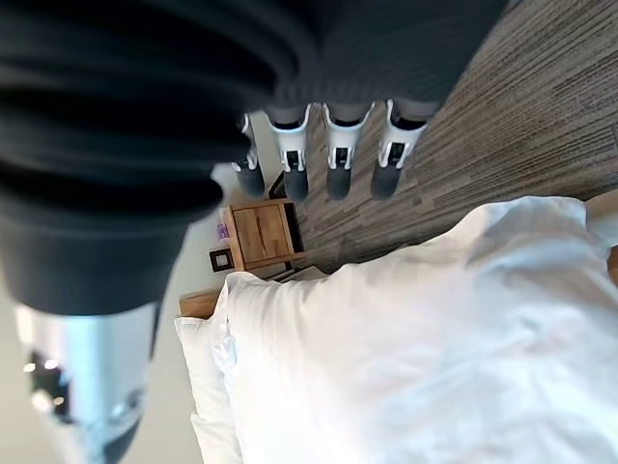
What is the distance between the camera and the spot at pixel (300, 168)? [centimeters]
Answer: 17 centimeters.
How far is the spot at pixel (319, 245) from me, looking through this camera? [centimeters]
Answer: 143 centimeters.
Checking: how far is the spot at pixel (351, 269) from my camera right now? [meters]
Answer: 0.44 meters.
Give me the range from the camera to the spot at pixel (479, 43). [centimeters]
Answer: 8 centimeters.
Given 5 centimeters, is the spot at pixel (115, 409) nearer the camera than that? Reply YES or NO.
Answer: NO.
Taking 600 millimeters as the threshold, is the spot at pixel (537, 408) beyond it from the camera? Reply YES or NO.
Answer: NO.
